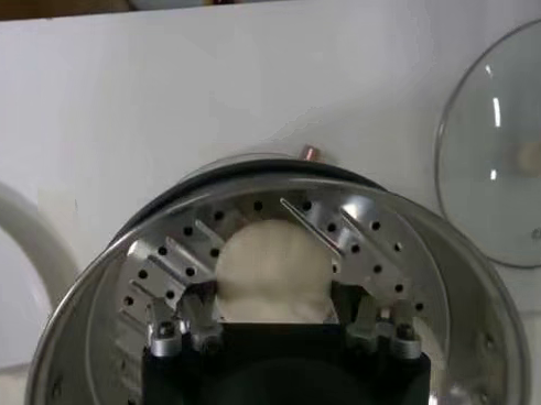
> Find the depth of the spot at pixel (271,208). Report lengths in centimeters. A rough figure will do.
About 26 centimeters
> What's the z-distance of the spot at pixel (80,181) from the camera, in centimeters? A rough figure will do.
About 37 centimeters
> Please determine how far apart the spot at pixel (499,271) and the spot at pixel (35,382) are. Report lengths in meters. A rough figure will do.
About 0.49 meters
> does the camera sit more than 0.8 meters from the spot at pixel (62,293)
Nope
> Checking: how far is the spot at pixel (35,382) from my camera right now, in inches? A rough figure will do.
About 7 inches
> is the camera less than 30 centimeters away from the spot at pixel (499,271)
Nope
